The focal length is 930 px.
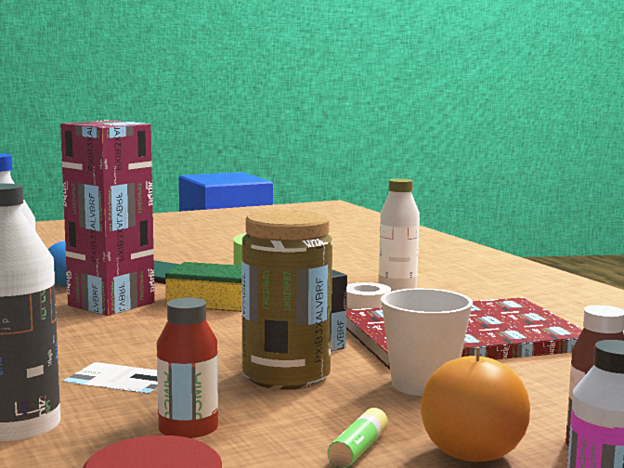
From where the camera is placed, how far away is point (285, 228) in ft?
2.61

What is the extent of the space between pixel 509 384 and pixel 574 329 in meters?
0.33

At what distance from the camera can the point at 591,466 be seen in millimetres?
597

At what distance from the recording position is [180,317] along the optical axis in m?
0.71

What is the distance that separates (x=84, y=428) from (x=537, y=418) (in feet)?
1.20

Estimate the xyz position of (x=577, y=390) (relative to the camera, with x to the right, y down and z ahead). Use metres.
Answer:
(0.175, 0.103, 0.609)

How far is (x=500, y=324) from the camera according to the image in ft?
3.20

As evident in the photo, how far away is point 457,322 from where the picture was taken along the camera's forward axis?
797mm

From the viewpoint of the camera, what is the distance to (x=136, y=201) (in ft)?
3.46

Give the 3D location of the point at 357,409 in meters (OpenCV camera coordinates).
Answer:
(0.038, 0.148, 0.782)

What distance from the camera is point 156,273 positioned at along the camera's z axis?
1203 millimetres

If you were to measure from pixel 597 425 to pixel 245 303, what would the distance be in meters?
0.34

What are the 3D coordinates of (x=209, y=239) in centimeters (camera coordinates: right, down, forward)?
(-15.9, 0.8, 145.6)

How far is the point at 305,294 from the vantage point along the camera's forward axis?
0.81 meters

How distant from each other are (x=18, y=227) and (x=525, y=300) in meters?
0.59

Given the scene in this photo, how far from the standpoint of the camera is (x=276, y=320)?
809 millimetres
